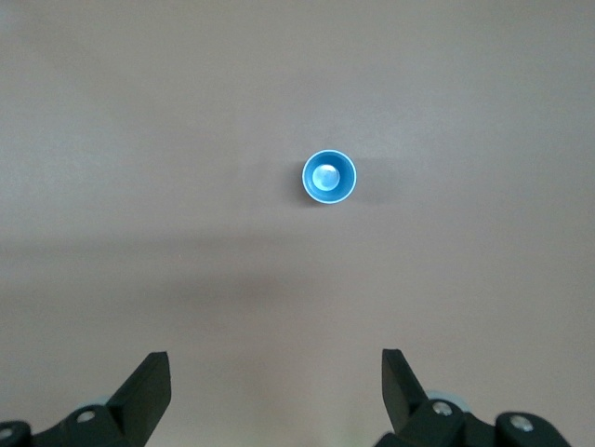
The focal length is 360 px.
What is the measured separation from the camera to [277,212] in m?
0.643

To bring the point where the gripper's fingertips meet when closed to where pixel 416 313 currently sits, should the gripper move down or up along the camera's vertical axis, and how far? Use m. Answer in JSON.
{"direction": "down", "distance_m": 0.101}

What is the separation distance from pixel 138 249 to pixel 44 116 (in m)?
0.288

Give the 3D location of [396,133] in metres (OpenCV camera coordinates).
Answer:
(0.166, -0.157, 0.617)

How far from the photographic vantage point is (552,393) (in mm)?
663

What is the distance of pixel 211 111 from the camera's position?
0.625 metres

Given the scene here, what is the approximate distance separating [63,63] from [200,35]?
0.816 ft

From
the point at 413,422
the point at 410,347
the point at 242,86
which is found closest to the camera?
the point at 413,422

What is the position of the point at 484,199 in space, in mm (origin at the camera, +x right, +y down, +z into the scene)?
(322, -44, 624)

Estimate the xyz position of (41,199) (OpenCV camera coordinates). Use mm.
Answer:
(-477, -46, 658)

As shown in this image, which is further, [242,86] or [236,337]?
[236,337]

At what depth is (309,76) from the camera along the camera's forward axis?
2.004 ft

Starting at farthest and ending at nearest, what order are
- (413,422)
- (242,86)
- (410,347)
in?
(410,347)
(242,86)
(413,422)

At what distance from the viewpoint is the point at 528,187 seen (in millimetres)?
618

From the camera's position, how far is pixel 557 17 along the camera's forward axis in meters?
0.582

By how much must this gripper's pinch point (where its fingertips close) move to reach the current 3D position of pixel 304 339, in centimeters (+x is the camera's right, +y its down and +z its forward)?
(1.9, 15.3, 50.6)

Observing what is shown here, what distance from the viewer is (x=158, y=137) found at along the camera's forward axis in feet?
2.083

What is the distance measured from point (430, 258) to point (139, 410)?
1.945ft

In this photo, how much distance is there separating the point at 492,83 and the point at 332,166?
30.2 centimetres

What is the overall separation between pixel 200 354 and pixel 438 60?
0.676 m

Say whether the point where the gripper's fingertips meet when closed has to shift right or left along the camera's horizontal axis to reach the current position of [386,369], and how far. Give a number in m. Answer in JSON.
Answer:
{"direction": "right", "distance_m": 0.047}

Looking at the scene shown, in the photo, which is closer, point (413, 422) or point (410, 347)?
point (413, 422)

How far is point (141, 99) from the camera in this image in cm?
62.8

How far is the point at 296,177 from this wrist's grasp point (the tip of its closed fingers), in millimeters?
492

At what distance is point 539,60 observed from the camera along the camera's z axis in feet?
1.939

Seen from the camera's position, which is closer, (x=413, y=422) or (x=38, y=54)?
(x=413, y=422)

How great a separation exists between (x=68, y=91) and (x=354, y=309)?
0.644 metres
